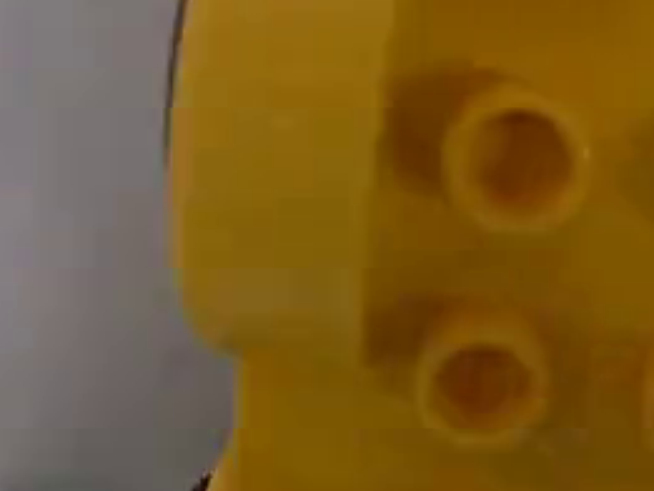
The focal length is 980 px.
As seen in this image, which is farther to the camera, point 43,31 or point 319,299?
point 43,31

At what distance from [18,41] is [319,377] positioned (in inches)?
1.67

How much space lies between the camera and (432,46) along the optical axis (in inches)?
2.37

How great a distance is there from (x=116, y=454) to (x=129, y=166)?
0.098ft

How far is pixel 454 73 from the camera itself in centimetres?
6.0

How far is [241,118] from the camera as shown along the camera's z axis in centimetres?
5.6

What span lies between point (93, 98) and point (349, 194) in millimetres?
41

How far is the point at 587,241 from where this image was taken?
6.2 cm

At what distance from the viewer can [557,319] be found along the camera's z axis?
0.064 metres

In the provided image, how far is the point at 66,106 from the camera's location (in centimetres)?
9.1

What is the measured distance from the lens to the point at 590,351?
0.065 meters

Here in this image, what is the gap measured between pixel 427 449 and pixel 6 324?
48 mm

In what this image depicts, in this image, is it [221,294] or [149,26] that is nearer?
[221,294]

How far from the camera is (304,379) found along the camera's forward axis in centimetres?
6.9

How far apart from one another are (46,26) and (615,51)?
0.169 ft

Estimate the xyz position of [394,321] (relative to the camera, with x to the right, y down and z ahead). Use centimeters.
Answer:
(0.5, 0.5, 6.6)

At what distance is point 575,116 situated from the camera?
0.057 metres

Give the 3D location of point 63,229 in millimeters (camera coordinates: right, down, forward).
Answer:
(-24, -2, 95)

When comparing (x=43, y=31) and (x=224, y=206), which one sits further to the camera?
(x=43, y=31)

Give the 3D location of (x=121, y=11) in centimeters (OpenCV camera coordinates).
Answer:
(-1.7, -2.0, 8.7)
